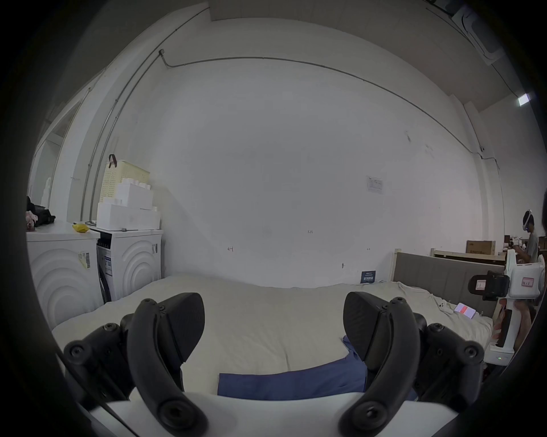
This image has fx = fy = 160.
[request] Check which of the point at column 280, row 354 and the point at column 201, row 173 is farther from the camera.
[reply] point at column 201, row 173
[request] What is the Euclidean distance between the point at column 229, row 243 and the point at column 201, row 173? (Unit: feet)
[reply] 2.2
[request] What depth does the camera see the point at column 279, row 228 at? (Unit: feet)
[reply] 4.3
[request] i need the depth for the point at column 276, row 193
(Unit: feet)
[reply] 4.4
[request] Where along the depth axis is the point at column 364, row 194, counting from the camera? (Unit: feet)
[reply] 4.6
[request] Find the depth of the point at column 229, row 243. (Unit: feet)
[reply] 4.2
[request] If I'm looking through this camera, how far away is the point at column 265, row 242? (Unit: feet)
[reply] 4.3
